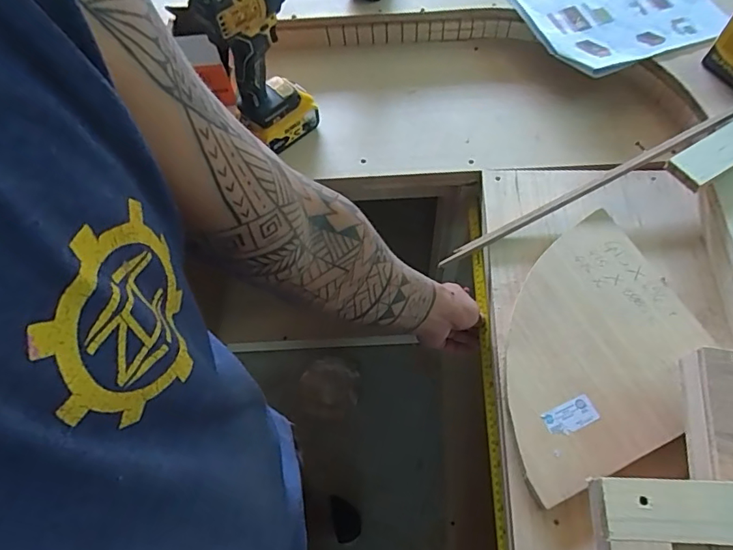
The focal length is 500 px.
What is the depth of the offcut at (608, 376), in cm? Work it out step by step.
Opposite edges: (521, 463), (710, 336)
Actual size ≈ 28.1 cm
Apparent size = √((710 - 521)² + (463 - 336)²) = 228 px
Distance from the camera = focal length × actual size / apparent size = 500 × 28.1 / 228 = 61.6 cm
